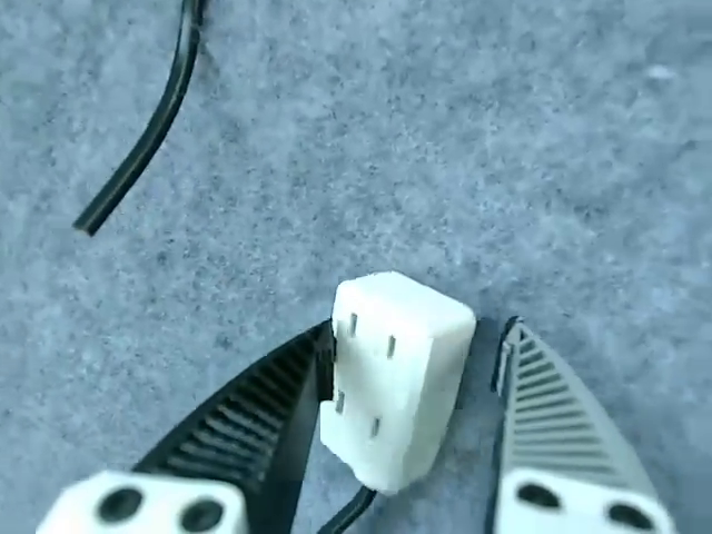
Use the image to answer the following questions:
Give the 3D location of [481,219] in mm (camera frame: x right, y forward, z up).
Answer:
(30, 119, 11)

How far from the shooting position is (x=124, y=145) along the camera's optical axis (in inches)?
5.53

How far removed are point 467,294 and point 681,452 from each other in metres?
0.06

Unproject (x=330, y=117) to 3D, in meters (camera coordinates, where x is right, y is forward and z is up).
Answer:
(-0.006, 0.121, 0.036)

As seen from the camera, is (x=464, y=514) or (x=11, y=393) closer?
(x=464, y=514)

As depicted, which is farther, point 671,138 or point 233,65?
point 233,65

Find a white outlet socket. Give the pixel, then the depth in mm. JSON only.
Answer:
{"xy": [395, 377], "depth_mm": 115}

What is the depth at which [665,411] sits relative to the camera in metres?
0.12

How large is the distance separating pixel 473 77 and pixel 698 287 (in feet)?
0.22

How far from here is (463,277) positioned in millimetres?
124

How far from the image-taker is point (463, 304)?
121 mm

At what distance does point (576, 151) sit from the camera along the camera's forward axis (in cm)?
10.8

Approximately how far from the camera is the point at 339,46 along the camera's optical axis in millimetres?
116

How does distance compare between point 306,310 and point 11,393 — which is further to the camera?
point 11,393

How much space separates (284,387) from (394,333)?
27 mm

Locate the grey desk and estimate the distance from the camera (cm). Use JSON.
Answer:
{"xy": [534, 145], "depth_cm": 11.0}

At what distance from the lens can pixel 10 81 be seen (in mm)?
145

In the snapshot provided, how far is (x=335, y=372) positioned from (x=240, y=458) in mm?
44

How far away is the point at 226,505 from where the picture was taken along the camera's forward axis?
0.07 m

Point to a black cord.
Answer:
(134, 168)
